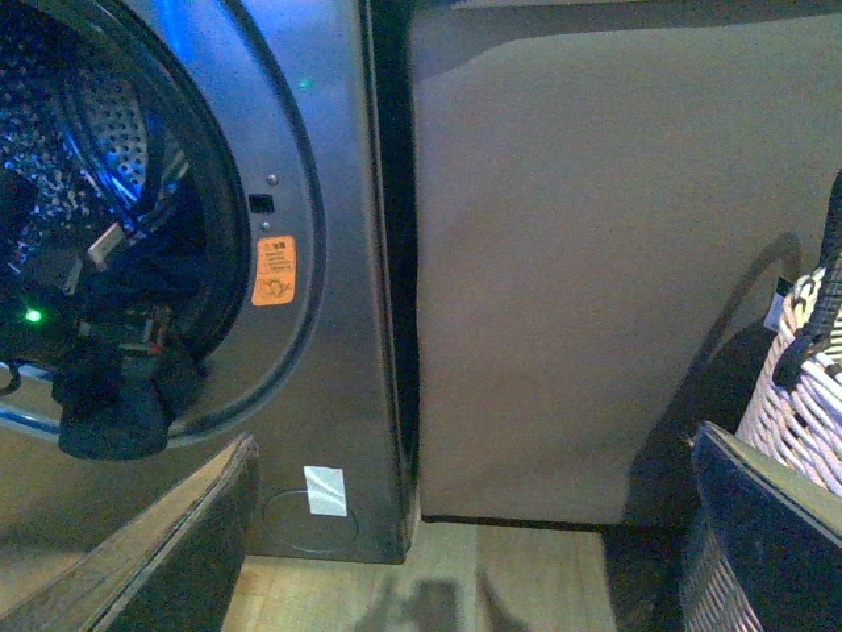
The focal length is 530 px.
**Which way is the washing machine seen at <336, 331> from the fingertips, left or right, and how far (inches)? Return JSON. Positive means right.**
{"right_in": -3.3}

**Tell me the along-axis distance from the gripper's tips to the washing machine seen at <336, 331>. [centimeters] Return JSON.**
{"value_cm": 31.6}

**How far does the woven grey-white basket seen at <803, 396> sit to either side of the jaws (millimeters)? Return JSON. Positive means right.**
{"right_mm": 209}

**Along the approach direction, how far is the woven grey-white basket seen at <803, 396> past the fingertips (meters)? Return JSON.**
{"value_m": 0.160}

